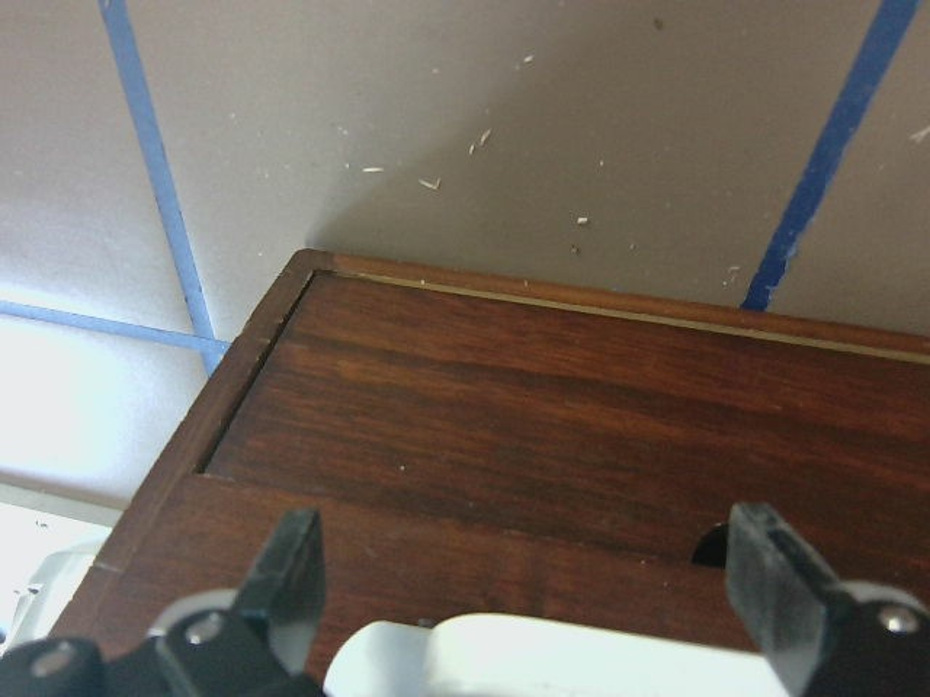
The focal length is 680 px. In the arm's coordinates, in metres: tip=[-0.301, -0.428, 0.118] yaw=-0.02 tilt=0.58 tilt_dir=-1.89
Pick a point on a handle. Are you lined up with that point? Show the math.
Handle: pixel (551, 652)
Where the gripper would land: (576, 221)
Offset right in the image ~ 0.010 m (as if seen from straight overhead; perspective puts the point's pixel left of the landing spot)
Offset up in the image ~ -0.009 m
Image right, in the arm's axes = (cos(yaw), sin(yaw)) = (cos(-0.02), sin(-0.02)) = (1.000, -0.020)
Image up, in the arm's axes = (-sin(yaw), cos(yaw)) = (0.020, 1.000)
Move = offset right * image right + offset up * image up = 0.010 * (1.000, -0.020) + (-0.009) * (0.020, 1.000) = (0.010, -0.009) m
New position = tip + move = (-0.301, -0.428) + (0.010, -0.009) = (-0.291, -0.437) m
Length of the move = sqrt(0.010**2 + (-0.009)**2) = 0.013 m
Lined up (within 0.02 m)? 0.013 < 0.02, so yes
